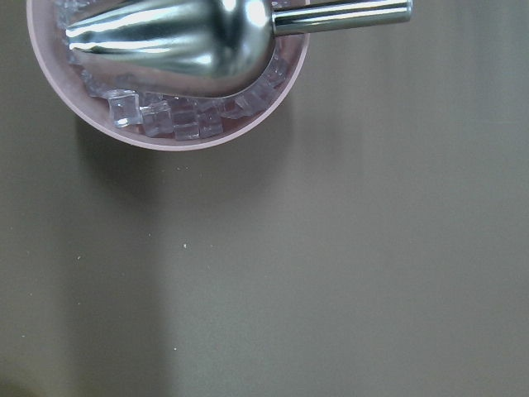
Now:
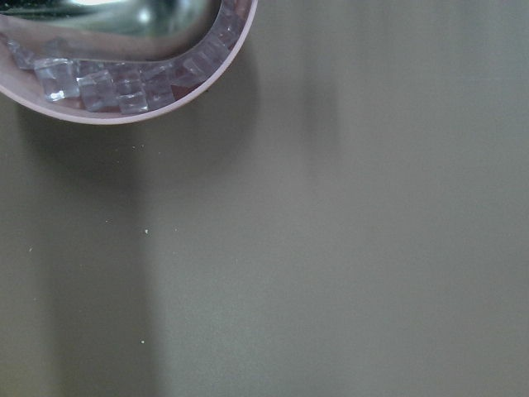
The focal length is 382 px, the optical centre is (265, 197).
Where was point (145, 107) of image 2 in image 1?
[197, 134]
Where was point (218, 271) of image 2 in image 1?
[247, 286]
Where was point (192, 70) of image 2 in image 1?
[241, 105]
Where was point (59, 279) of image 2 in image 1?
[101, 286]
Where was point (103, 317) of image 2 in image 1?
[140, 324]
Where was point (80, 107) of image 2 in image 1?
[140, 132]
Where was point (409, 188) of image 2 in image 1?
[424, 218]
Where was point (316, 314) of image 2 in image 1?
[336, 331]
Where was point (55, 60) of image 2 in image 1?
[125, 92]
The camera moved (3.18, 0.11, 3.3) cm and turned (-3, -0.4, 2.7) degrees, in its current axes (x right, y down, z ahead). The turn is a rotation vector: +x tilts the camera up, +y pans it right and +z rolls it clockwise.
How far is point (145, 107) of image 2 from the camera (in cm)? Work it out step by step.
Match in image 1: (197, 134)
Lens distortion: small
Without the rotation = (197, 134) rotated by (3, 0.4, -2.7) degrees = (196, 117)
Disparity in x = 196 − 145 = 51 px
Pixels from centre = 196 − 265 = -69 px
Depth = (focal length × move right − pixels from centre × move ahead) ÷ disparity = (382 × 3.18 − (-69) × 3.3) ÷ 51 = (1214.76 − (-227.7)) ÷ 51 = 1442.46 ÷ 51 = 28.3 cm
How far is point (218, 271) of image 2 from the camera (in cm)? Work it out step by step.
Match in image 1: (247, 286)
Lens distortion: small
Without the rotation = (247, 286) rotated by (3, 0.4, -2.7) degrees = (254, 266)
Disparity in x = 254 − 218 = 36 px
Pixels from centre = 254 − 265 = -11 px
Depth = (focal length × move right − pixels from centre × move ahead) ÷ disparity = (382 × 3.18 − (-11) × 3.3) ÷ 36 = (1214.76 − (-36.3)) ÷ 36 = 1251.06 ÷ 36 = 34.8 cm
